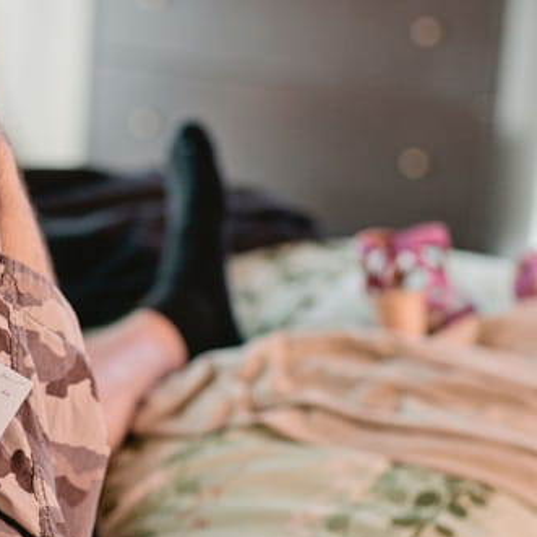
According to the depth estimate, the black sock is seven feet from the camera.
